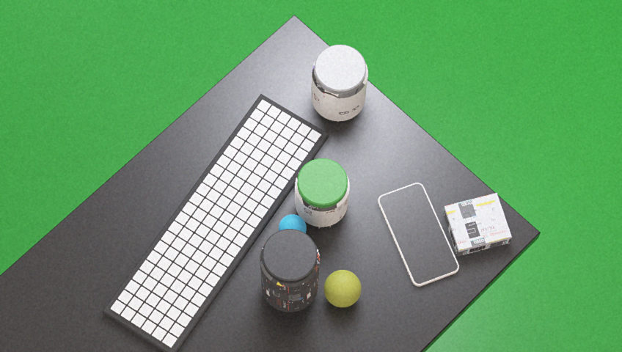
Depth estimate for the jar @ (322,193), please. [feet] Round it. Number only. 7
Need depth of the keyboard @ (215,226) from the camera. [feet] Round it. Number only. 8
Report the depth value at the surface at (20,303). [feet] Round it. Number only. 8
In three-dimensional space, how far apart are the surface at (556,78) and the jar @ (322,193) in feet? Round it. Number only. 4
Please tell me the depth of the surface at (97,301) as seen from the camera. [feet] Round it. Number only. 8
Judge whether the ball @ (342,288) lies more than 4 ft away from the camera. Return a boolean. true
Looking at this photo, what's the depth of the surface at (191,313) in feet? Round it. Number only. 8
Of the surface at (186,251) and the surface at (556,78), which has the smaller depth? surface at (186,251)
